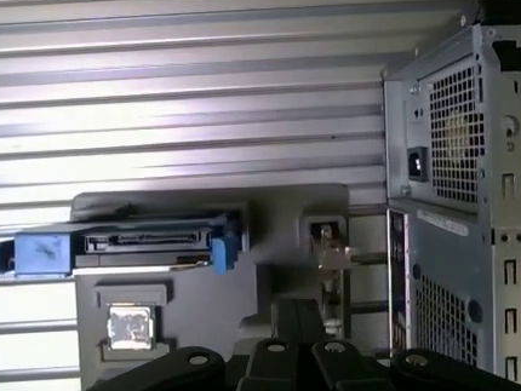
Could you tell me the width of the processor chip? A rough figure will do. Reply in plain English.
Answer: It measures about 34mm.
